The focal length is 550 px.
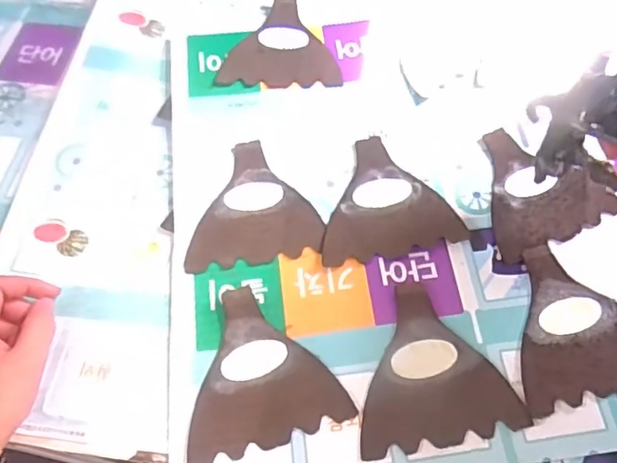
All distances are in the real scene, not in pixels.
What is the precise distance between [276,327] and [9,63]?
41.3cm

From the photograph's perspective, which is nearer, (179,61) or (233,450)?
(233,450)

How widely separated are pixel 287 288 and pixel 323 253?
4.2cm

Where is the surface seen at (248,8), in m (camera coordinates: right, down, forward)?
(-0.063, -0.236, 0.607)

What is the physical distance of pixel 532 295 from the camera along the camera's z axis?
1.402ft

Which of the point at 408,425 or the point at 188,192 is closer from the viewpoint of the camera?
the point at 408,425

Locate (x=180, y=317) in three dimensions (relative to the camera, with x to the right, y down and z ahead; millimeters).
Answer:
(-102, 70, 449)

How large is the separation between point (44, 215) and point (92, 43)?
0.189 metres

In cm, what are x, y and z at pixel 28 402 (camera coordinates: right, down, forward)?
(-19.8, 12.2, 40.3)

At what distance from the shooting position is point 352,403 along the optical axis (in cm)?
40.1

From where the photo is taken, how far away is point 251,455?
1.284 ft

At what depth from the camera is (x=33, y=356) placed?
41.3cm

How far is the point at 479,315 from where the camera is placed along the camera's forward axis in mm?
425

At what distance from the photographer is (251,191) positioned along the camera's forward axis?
49.2 cm

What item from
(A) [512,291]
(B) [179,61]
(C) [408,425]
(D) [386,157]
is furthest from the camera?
(B) [179,61]

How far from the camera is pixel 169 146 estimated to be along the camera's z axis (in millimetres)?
529

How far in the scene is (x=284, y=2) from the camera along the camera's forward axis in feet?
1.972

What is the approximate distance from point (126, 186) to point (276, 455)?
277mm

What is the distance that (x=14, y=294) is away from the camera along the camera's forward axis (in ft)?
1.416

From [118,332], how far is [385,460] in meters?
0.233

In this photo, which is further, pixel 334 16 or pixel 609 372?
pixel 334 16

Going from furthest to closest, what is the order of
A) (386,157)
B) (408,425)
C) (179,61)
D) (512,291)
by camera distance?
(179,61)
(386,157)
(512,291)
(408,425)

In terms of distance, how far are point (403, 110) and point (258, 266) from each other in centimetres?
20.5
